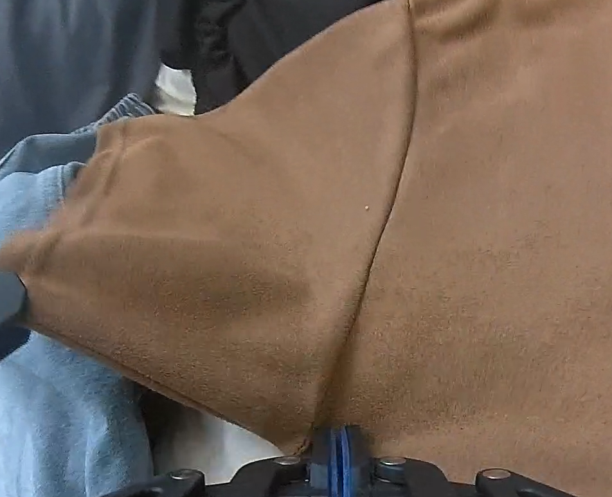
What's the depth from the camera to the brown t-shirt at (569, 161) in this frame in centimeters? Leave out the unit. 14.9
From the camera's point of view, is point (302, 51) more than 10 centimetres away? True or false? True.
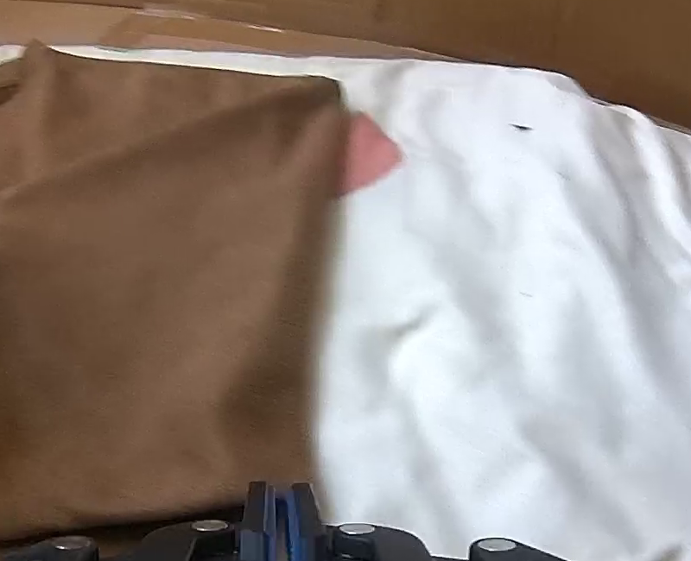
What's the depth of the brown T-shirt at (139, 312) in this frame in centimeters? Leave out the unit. 23.2
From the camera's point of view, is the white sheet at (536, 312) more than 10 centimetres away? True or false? True.
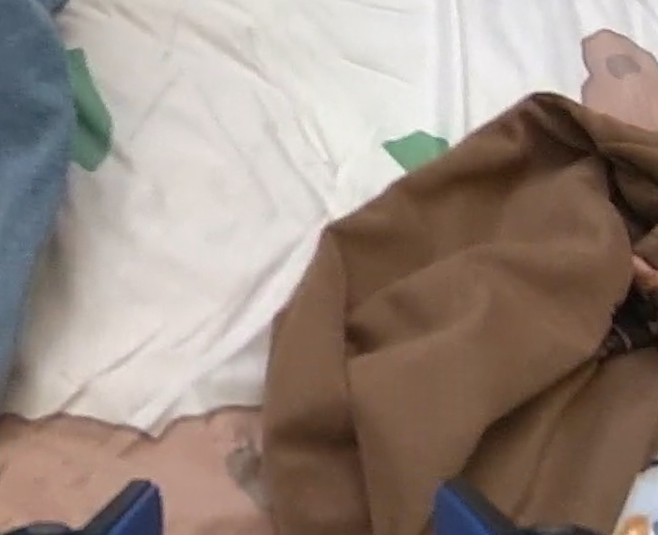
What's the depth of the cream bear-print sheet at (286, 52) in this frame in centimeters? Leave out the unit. 39.3
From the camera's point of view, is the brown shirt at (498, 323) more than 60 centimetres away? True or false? False.
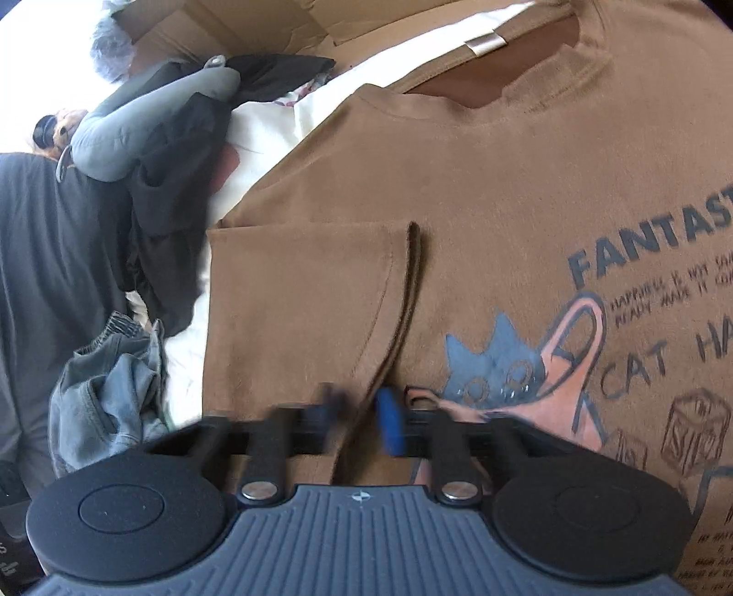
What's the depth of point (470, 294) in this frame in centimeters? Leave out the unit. 14.3
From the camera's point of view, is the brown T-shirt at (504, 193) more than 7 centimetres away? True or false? True.
